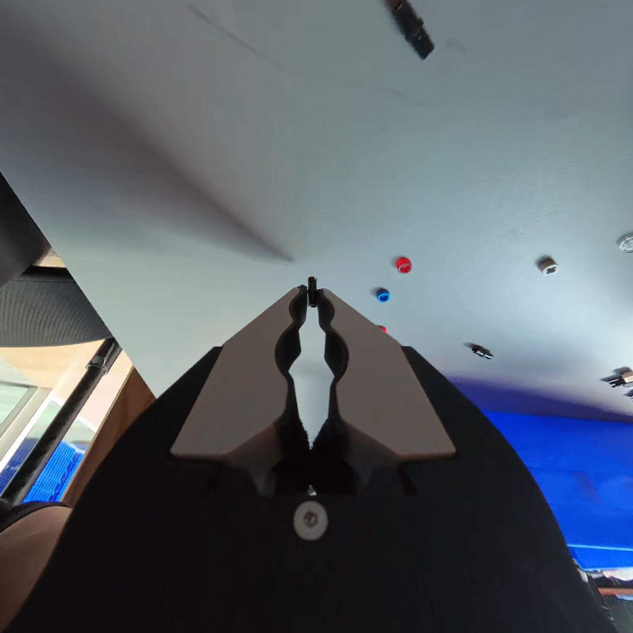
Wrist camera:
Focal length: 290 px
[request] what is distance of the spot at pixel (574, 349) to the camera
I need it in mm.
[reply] It's 203 millimeters away.
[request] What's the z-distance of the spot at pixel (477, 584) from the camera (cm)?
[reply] Depth: 4.2 centimeters.
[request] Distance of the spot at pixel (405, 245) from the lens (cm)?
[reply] The spot at pixel (405, 245) sits about 14.8 centimeters away.
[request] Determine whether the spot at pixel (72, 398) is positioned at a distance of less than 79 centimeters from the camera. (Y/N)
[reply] Y
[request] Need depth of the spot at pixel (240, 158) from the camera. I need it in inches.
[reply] Estimated at 4.8 inches.
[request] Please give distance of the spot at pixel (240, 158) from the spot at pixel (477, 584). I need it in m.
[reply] Best guess: 0.143 meters.
